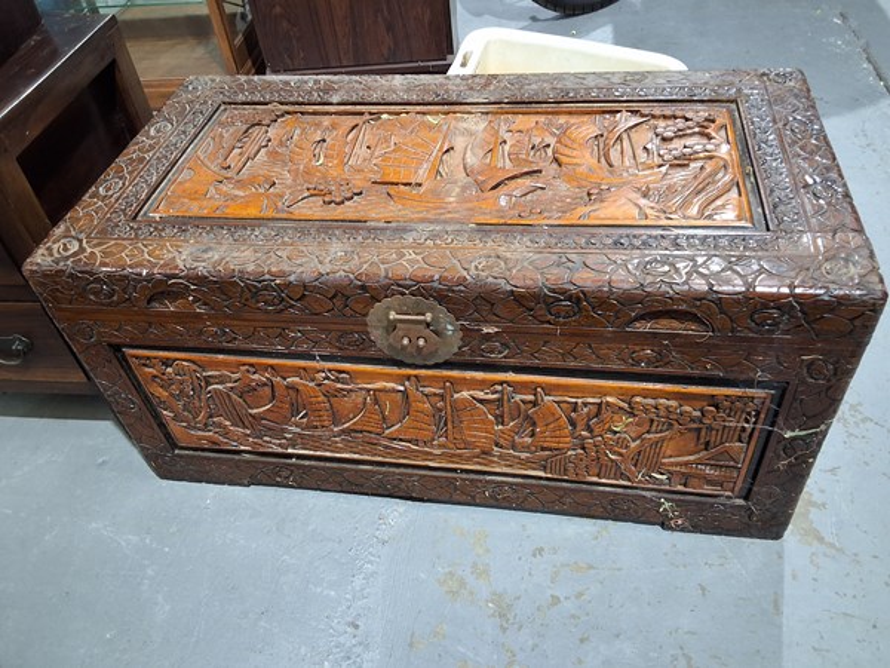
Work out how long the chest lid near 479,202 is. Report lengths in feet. ~3.1 feet
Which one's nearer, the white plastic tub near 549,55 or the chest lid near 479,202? the chest lid
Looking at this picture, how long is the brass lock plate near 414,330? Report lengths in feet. ~0.4 feet
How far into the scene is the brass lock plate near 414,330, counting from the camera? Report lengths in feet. ~4.2 feet
